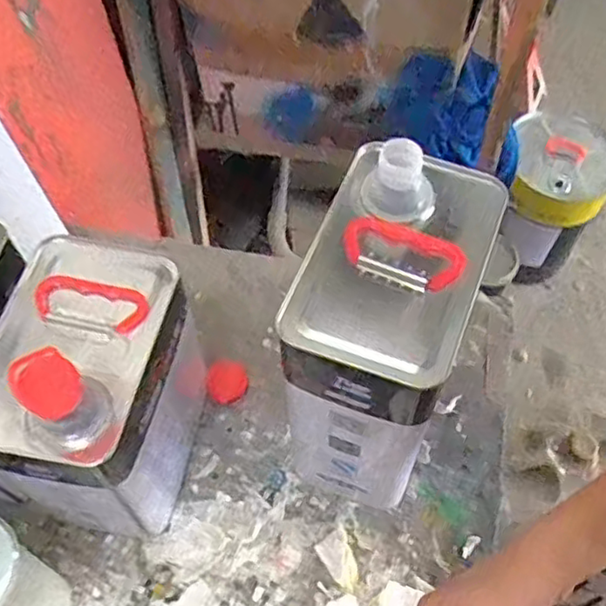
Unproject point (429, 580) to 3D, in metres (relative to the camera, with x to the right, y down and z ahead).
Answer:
(0.109, 0.242, 0.538)

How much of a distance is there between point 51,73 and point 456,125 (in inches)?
19.62

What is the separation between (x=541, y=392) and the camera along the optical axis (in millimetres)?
1496

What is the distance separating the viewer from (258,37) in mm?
865

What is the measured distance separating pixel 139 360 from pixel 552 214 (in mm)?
1225

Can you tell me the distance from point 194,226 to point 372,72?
1.298 feet

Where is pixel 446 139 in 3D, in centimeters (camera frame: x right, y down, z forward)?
(20.1, -22.5, 92.1)

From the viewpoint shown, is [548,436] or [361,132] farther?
[548,436]

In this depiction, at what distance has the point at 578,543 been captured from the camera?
0.374m

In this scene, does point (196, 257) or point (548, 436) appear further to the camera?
point (548, 436)

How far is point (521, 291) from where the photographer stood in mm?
1620

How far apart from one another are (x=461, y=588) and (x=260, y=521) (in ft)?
0.746

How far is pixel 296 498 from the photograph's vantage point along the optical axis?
0.580 meters

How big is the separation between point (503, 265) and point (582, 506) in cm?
125.0

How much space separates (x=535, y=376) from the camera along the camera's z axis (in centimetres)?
156.5

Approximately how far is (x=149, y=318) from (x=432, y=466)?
29.4 cm

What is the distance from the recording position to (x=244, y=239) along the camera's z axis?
1537 mm

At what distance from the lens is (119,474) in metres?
0.449

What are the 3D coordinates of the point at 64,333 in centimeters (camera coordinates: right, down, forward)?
(-16.5, 2.3, 47.5)

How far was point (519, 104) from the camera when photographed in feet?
6.431

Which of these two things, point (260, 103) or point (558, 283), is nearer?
point (260, 103)

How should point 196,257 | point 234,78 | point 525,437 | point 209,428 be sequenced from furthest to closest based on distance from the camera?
point 525,437 > point 234,78 > point 196,257 > point 209,428

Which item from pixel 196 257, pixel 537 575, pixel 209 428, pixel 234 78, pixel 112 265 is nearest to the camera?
pixel 537 575
